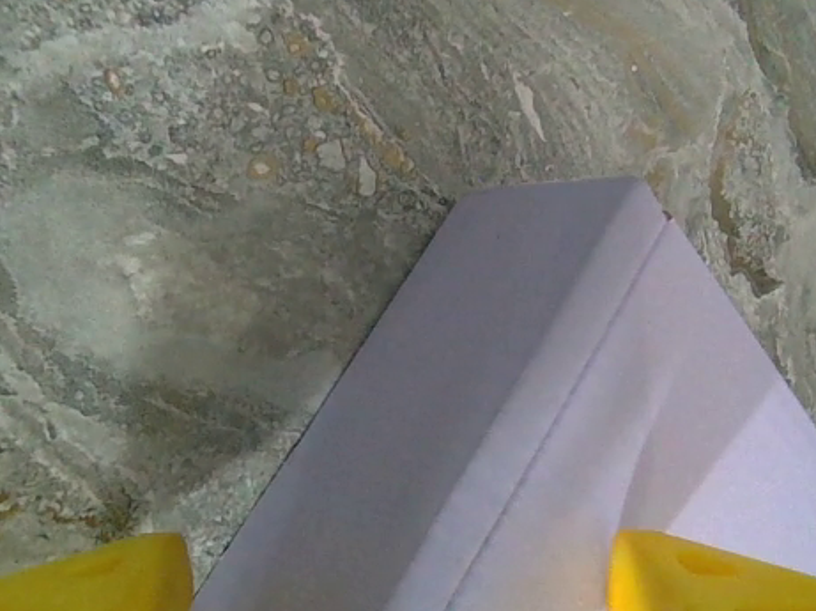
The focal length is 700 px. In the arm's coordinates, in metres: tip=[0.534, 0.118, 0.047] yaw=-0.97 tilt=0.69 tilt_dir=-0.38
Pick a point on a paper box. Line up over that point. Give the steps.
Paper box: at (521, 470)
Going straight down, the gripper lands at: (397, 572)
Offset right in the picture ≈ 0.007 m
Offset up in the picture ≈ 0.017 m
Picture right, in the arm's axes = (cos(yaw), sin(yaw)) = (cos(-0.97), sin(-0.97)) = (0.565, -0.825)
Picture up, in the arm's axes = (-sin(yaw), cos(yaw)) = (0.825, 0.565)
Move = offset right × picture right + offset up × picture up = 0.007 × (0.565, -0.825) + 0.017 × (0.825, 0.565) = (0.018, 0.004) m
New position = tip + move = (0.534, 0.118) + (0.018, 0.004) = (0.552, 0.122) m
Length of the move = √(0.018² + 0.004²) = 0.018 m
Already lined up (within 0.02 m)? 0.018 < 0.02, so yes
